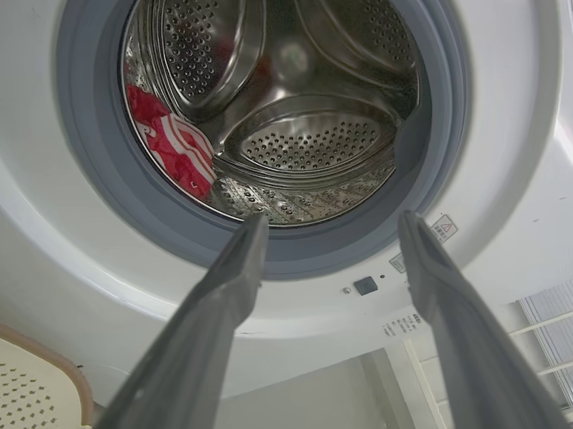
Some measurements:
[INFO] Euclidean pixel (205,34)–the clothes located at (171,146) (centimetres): 27.9
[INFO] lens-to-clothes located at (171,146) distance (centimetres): 48.4
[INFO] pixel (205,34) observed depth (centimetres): 62.9
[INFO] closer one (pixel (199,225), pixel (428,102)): pixel (428,102)
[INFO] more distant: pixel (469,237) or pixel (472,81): pixel (469,237)
